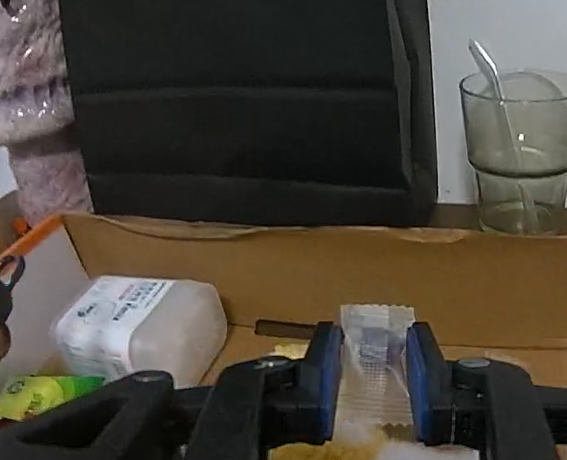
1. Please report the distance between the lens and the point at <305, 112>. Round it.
around 33 cm
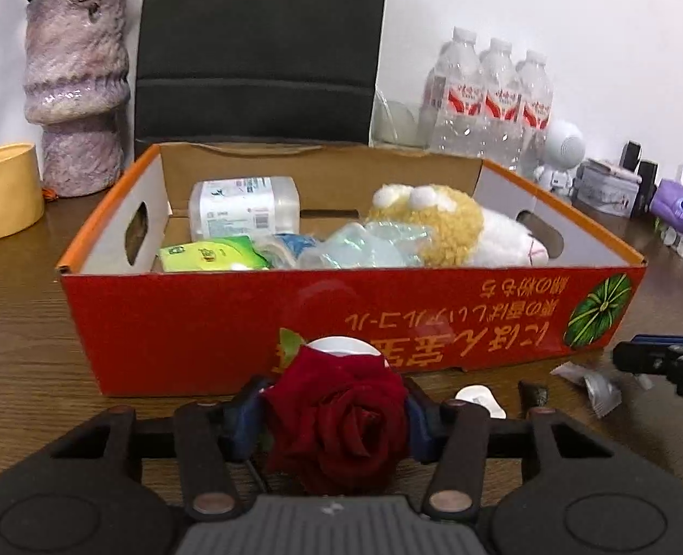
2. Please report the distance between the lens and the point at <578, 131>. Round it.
around 53 cm
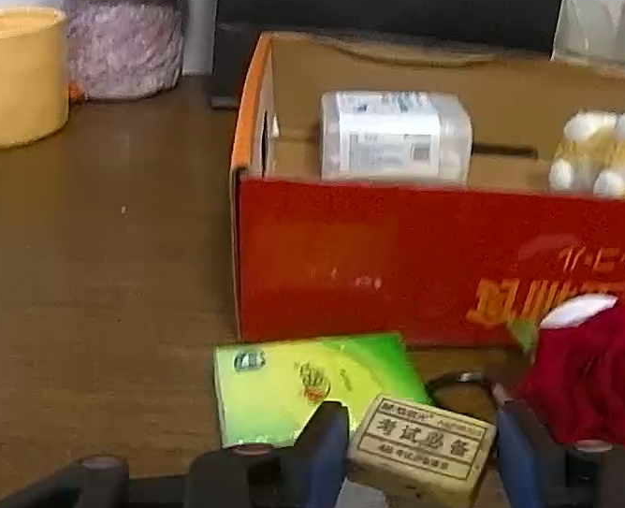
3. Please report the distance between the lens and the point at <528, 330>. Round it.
around 26 cm
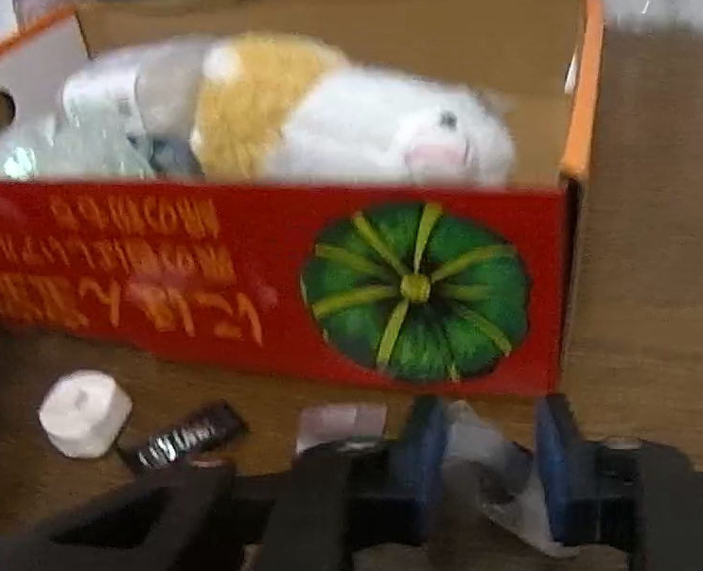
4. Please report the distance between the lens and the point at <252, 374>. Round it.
around 22 cm
